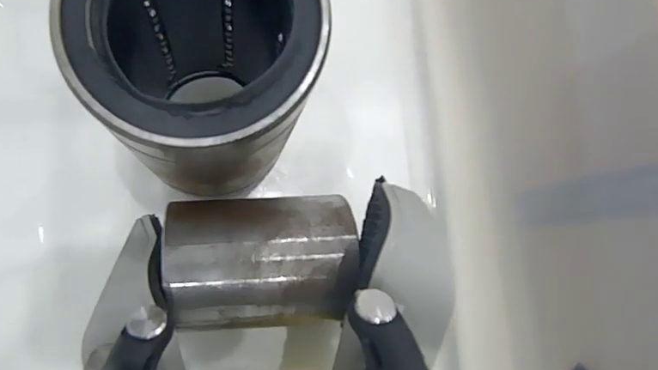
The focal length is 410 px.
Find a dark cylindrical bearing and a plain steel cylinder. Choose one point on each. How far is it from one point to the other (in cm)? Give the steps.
Dark cylindrical bearing: pixel (190, 9), depth ≈ 9.8 cm
Plain steel cylinder: pixel (266, 262), depth ≈ 10.3 cm
Offset across the image ≈ 6.4 cm
Depth offset = 10.3 - 9.8 = 0.5 cm
Distance = √(offset across the image² + depth offset²) = √(6.4² + 0.5²) = 6.4 cm
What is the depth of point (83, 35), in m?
0.072
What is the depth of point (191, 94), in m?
0.139
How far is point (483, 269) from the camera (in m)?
0.141
